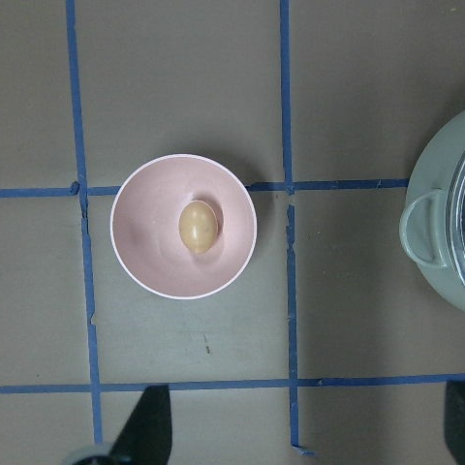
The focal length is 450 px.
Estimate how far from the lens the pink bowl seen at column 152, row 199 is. 50.4 centimeters
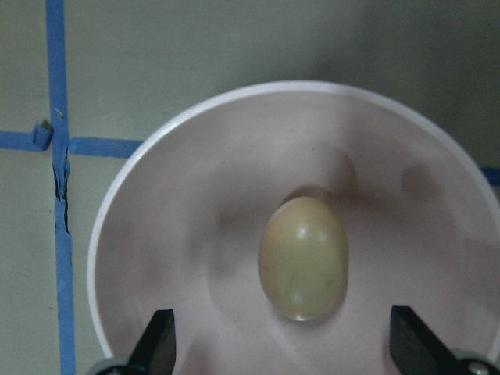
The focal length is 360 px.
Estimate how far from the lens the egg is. 16.0 centimeters
